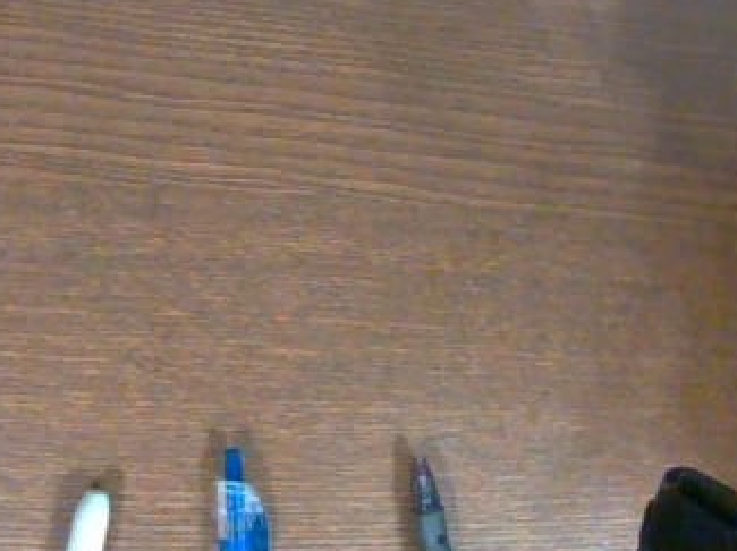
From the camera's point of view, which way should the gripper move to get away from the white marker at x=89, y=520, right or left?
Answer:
right
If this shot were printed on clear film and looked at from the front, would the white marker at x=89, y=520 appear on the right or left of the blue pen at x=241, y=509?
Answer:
left
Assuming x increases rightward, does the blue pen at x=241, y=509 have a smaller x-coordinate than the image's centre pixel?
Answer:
yes
